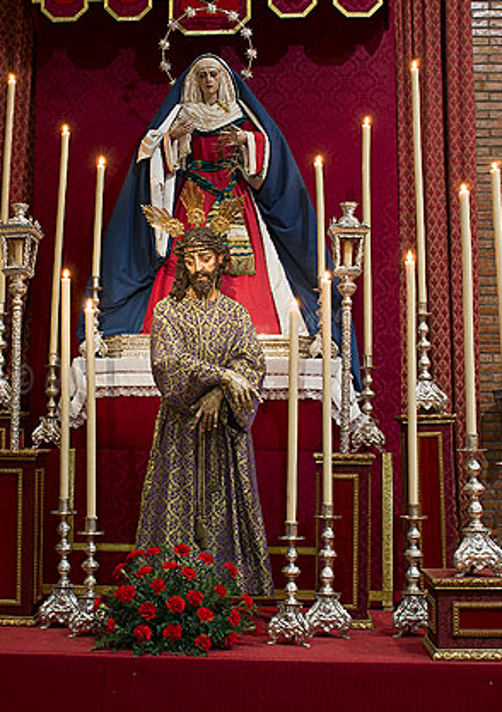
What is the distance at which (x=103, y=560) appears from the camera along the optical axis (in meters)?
4.78

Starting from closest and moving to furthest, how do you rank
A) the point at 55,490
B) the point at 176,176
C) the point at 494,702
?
1. the point at 494,702
2. the point at 55,490
3. the point at 176,176

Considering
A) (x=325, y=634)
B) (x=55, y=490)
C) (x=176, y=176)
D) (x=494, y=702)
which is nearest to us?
(x=494, y=702)

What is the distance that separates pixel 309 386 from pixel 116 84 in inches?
109

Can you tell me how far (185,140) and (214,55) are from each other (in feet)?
2.02

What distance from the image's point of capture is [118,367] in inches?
193

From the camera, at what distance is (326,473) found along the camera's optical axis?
3754 millimetres

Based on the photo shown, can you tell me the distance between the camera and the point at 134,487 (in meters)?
4.80

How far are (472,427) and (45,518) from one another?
2.07m

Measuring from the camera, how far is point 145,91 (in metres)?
6.47

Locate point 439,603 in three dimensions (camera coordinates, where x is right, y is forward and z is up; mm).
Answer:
(626, 3457, -824)

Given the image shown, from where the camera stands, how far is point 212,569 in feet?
12.6

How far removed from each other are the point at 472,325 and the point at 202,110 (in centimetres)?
273

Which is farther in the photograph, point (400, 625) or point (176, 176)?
point (176, 176)

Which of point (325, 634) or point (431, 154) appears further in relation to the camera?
point (431, 154)

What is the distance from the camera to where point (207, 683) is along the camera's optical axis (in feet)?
11.1

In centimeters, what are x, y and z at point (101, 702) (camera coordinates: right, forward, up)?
(-50, 339, -115)

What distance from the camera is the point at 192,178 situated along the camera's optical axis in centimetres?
598

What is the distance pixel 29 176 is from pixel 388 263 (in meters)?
2.35

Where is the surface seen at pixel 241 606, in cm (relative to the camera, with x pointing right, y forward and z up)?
(-4, 371, -91)

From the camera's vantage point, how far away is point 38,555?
15.0 feet

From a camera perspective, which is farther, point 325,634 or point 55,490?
point 55,490

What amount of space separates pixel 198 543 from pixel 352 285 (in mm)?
1417
